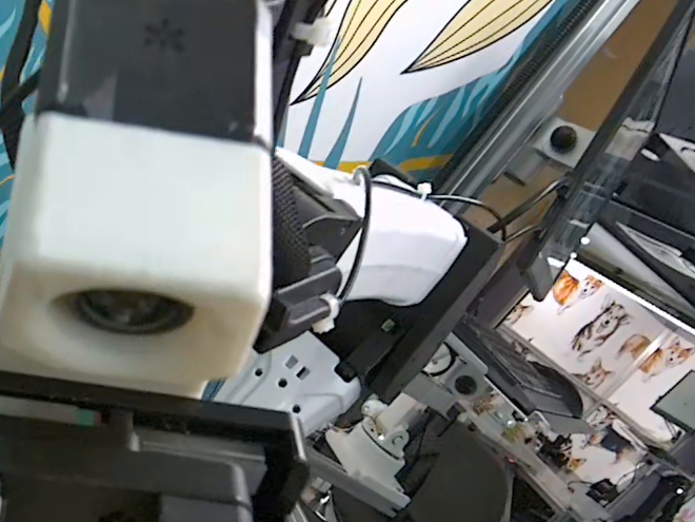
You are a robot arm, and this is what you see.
[request] Estimate the distance from the camera to the spot at pixel (x=662, y=43).
[reply] 67.9 centimeters
[request] Estimate the distance from the camera to the spot at pixel (x=198, y=140).
[reply] 8.7 centimeters
[request] Estimate the distance from the camera to the spot at pixel (x=158, y=373).
[reply] 9.8 centimeters
[request] Estimate the distance from the camera to the spot at pixel (x=115, y=232).
[reply] 7.8 centimeters
[request] Estimate the distance from the camera to the spot at pixel (x=593, y=83).
[reply] 86.2 centimeters
[request] Estimate the distance from the camera to the spot at pixel (x=154, y=233).
[reply] 8.0 centimeters
